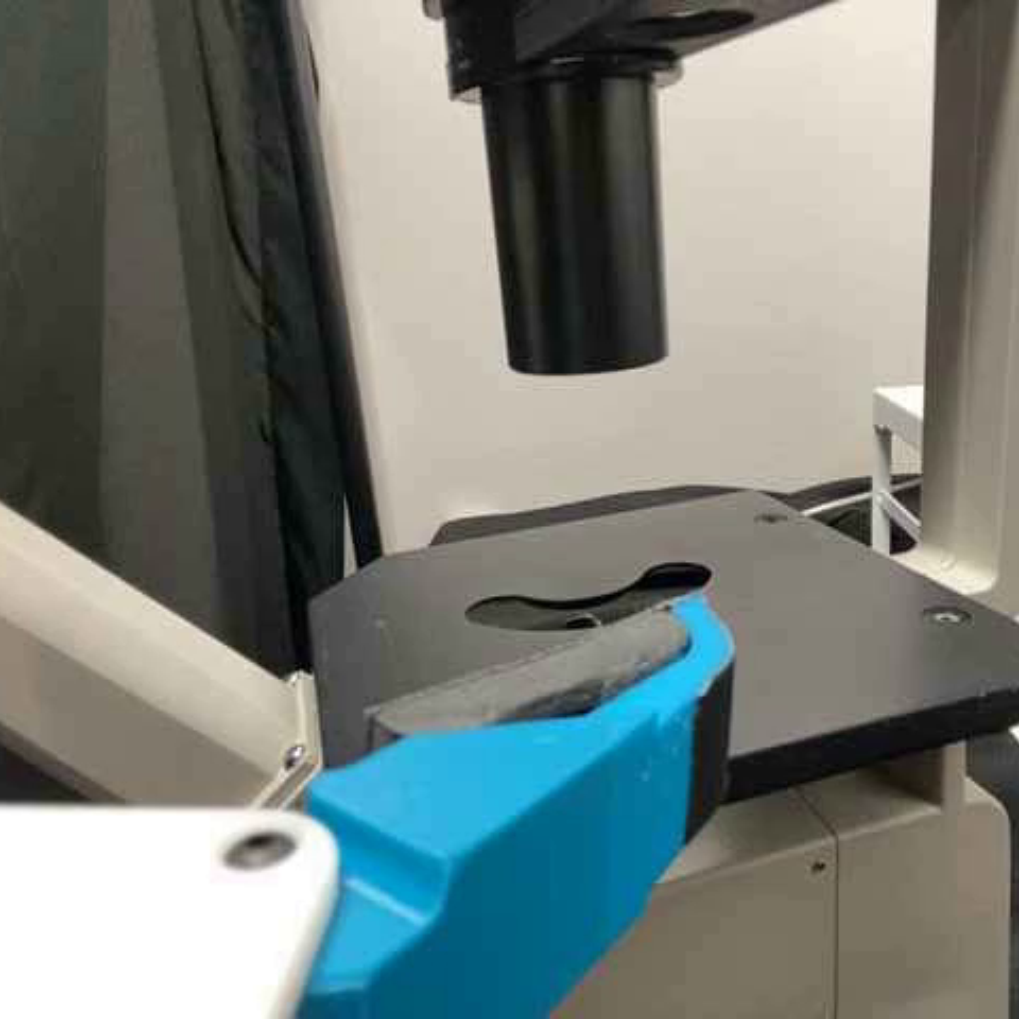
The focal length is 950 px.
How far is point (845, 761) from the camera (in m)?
0.22
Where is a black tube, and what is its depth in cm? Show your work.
Position in the image: (567, 122)
Edge pixels: (495, 214), (659, 214)
Apparent size = 659 - 495 = 164 px
Actual size ≈ 4.4 cm
Depth = focal length · actual size / apparent size = 950 · 4.4 / 164 = 25.5 cm
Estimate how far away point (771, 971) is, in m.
0.27
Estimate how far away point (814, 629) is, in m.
0.27
